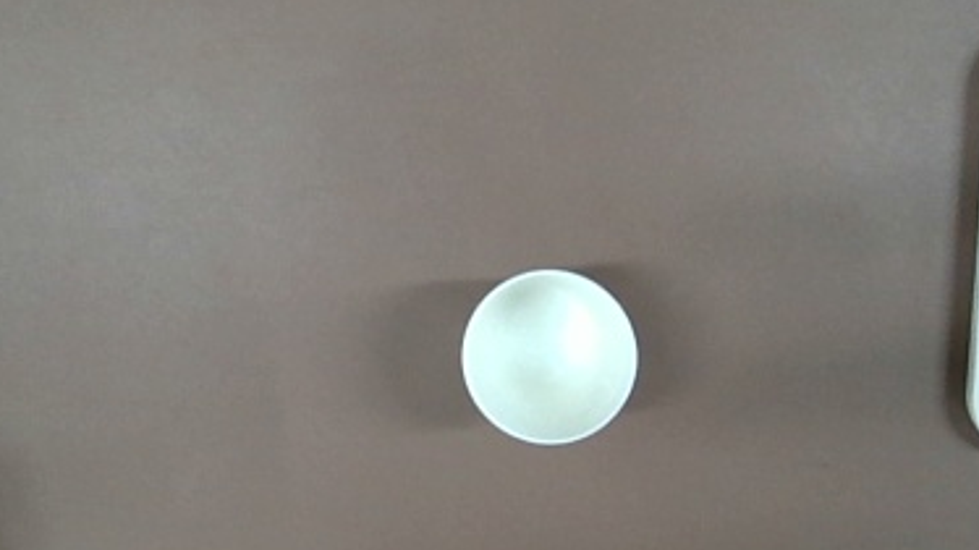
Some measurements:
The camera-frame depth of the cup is 49 cm.
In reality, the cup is 8 cm wide.
